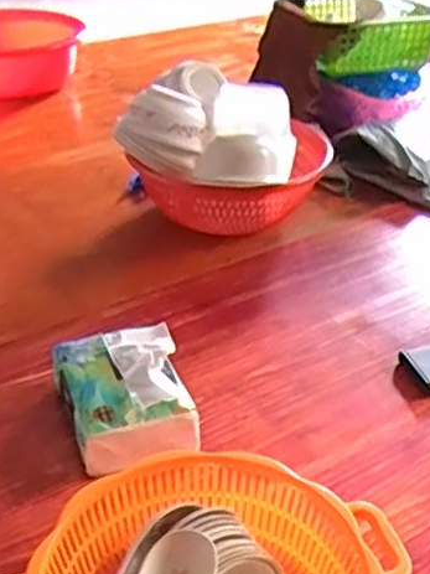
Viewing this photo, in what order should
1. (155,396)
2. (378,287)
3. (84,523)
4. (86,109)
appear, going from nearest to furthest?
(84,523), (155,396), (378,287), (86,109)

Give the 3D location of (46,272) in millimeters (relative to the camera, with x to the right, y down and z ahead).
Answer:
(-205, -16, 908)

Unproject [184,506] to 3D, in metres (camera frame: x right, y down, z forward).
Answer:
(-0.023, 0.165, 0.542)

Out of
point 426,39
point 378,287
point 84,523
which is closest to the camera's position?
point 84,523

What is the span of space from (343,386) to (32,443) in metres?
0.308

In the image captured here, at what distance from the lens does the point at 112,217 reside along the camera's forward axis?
1.055 m

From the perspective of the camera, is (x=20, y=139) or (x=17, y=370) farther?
(x=20, y=139)

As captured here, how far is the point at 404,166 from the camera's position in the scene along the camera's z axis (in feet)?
3.579

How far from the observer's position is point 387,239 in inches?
39.23

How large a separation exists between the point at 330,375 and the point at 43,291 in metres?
0.343

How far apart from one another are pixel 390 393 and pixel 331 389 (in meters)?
0.058

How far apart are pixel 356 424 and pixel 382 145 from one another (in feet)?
1.841

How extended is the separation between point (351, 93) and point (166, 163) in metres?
0.421

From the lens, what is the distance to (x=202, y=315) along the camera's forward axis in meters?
0.842

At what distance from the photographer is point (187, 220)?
95.9 centimetres

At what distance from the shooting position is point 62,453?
653mm

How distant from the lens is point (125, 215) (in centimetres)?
105.9

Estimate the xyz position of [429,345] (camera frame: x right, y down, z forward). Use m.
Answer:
(0.228, 0.063, 0.791)

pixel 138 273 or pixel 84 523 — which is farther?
pixel 138 273

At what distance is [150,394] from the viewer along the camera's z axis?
2.108ft

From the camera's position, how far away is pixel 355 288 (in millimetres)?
892
